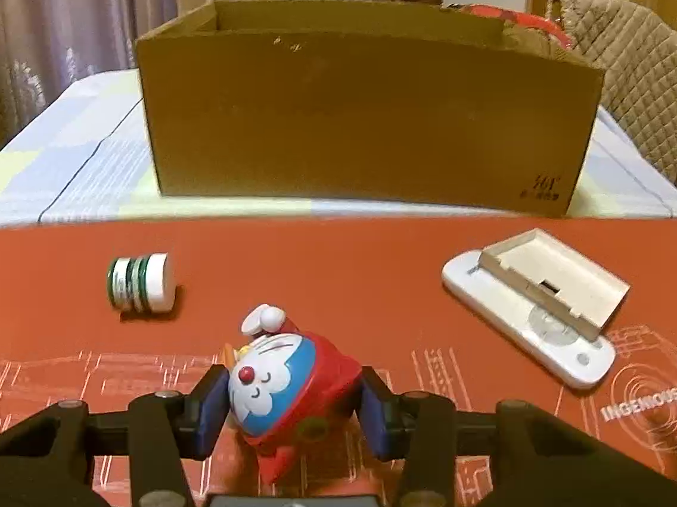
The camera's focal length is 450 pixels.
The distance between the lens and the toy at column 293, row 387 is 13.2cm.
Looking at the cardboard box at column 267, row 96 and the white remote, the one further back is the cardboard box.
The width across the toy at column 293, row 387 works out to 4.0cm.
